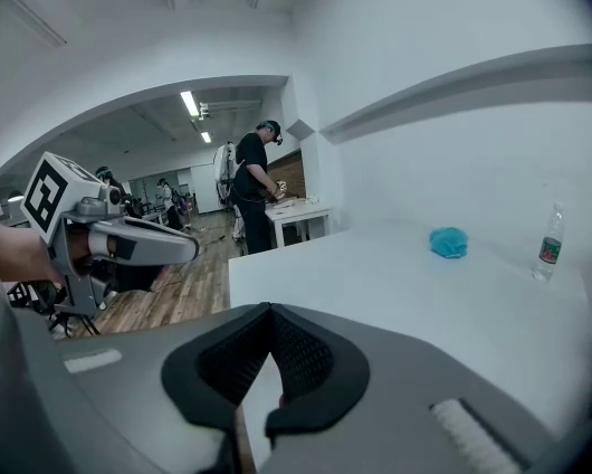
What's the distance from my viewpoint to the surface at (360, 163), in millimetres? 1297 mm
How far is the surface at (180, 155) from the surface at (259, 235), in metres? 4.997 m
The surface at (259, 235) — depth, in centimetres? 163.1 cm
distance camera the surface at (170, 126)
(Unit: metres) 3.679 m
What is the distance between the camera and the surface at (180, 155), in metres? 4.307 m
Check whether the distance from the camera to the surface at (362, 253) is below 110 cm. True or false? true
